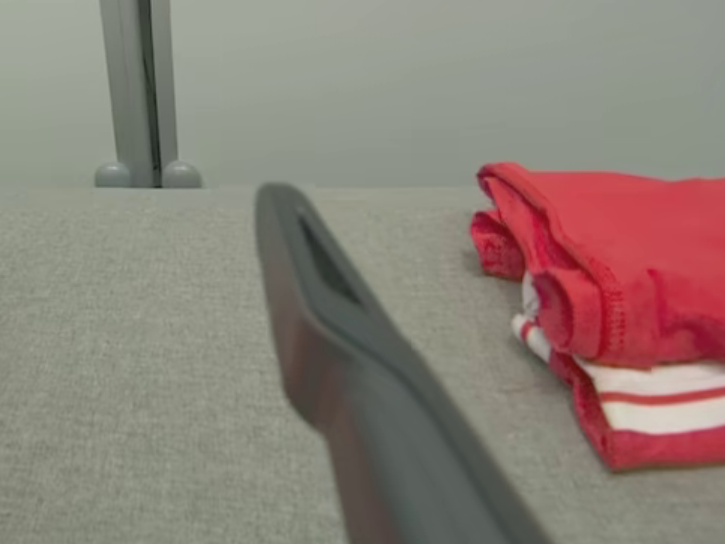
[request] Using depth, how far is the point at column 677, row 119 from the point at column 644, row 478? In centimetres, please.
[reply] 56.5 cm.
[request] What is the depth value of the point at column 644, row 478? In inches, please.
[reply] 11.4 in.
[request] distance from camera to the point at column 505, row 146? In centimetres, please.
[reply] 77.1 cm.
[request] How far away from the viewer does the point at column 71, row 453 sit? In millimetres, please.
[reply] 257 mm.
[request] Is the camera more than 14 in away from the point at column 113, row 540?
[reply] No.
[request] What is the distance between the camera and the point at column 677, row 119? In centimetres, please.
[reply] 77.8 cm.
